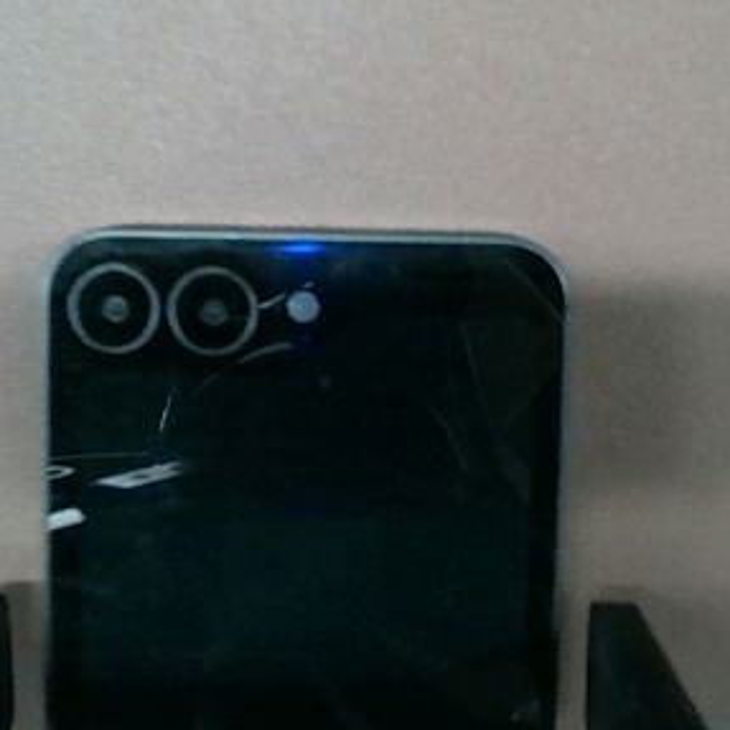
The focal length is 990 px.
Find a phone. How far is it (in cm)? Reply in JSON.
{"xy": [306, 423], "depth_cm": 13.7}
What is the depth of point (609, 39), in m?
0.146
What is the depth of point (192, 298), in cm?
13.6
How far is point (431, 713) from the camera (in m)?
0.140
